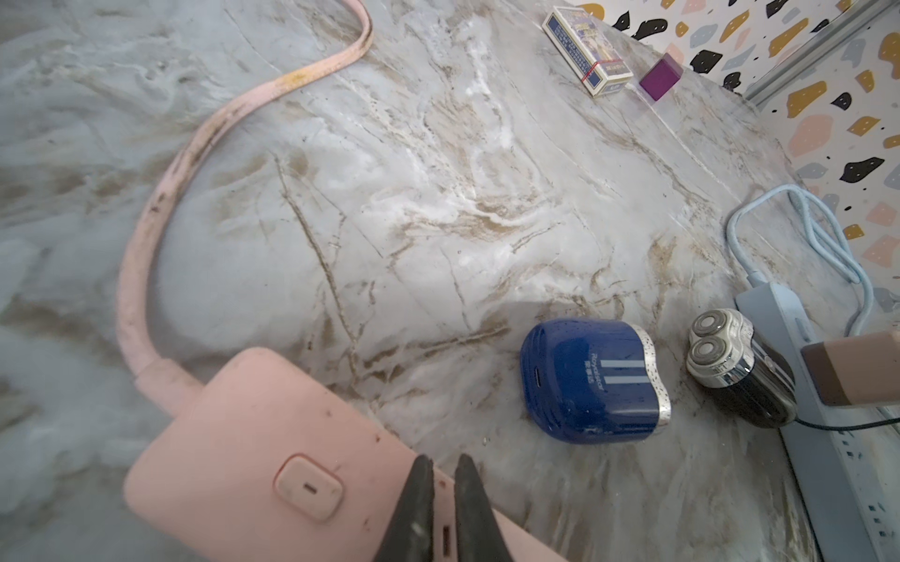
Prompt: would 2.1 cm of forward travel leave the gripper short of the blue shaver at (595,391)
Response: yes

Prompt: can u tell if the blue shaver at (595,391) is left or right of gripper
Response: right

